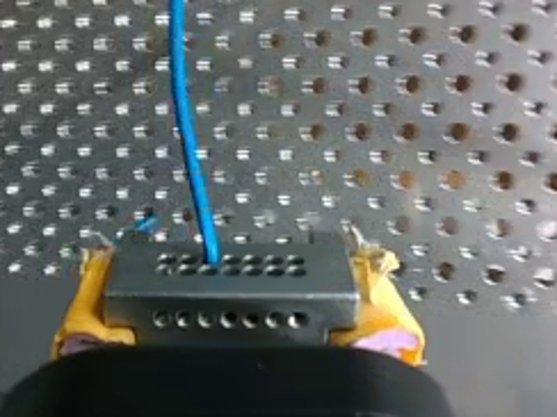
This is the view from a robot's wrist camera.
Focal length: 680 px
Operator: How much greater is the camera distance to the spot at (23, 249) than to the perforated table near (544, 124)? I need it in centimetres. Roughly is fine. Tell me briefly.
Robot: Something like 5 cm.
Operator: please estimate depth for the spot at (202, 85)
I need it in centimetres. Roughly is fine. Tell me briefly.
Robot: Roughly 31 cm from the viewpoint.
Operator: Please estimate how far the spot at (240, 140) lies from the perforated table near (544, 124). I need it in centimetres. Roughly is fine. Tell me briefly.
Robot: Estimated: 13 cm.
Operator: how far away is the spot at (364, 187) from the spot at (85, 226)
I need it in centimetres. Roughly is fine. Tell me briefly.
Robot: Estimated: 14 cm.
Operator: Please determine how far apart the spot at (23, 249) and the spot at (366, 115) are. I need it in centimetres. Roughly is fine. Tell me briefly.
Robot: Best guess: 18 cm.
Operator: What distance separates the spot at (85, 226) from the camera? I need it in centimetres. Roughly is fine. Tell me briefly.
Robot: Close to 33 cm.
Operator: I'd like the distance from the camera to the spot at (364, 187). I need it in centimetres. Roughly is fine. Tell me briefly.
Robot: Roughly 30 cm from the viewpoint.
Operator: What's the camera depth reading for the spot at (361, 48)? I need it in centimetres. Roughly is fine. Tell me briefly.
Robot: 30 cm.
